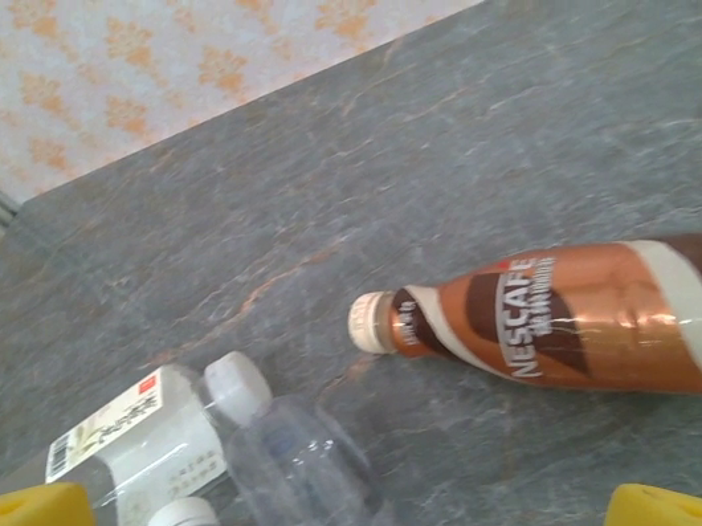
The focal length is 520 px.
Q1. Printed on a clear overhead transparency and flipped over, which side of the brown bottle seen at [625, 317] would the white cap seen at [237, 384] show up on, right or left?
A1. right

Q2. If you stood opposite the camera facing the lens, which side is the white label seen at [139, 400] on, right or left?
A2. right

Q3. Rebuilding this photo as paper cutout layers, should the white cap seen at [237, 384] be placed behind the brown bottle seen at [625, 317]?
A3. yes

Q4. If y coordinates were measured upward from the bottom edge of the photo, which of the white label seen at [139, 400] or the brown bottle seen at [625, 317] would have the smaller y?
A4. the white label

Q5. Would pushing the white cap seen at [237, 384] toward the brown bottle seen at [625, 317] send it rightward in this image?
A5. yes

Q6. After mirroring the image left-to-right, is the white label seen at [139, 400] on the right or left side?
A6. right

